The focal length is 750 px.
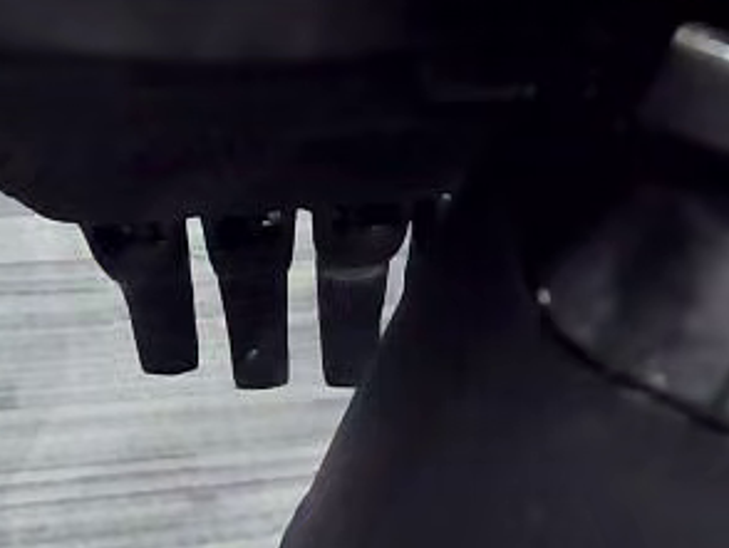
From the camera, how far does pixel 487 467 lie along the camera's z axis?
0.201 feet

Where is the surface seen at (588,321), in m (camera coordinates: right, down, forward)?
(0.016, 0.003, 0.054)

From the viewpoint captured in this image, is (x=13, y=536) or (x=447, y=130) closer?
(x=447, y=130)

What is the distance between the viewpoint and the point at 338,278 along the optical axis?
139mm

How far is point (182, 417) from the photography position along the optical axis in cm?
60.6

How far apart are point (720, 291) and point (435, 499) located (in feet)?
0.09

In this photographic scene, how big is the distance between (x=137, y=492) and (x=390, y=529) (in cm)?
55.7

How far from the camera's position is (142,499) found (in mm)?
570

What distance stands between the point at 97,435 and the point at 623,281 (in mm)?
592

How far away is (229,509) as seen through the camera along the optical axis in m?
0.59

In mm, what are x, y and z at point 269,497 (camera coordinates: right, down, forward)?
(-78, 184, 599)

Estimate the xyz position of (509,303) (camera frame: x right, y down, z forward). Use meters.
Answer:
(0.011, 0.002, 0.057)

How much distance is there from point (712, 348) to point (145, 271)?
0.11 meters

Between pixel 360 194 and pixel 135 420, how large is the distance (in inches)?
22.51

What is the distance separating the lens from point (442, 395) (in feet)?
0.20

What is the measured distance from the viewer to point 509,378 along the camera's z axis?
0.190ft

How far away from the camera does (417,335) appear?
6.4 centimetres

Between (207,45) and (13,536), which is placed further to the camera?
(13,536)

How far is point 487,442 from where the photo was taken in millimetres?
60

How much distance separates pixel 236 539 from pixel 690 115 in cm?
58.3
